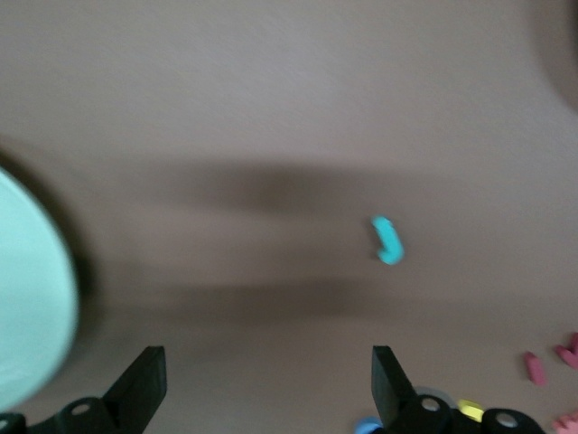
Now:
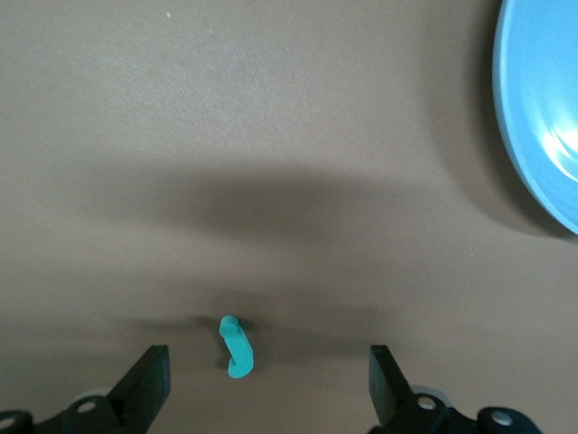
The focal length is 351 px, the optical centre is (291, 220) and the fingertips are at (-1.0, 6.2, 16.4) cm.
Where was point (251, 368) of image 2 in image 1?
[398, 253]
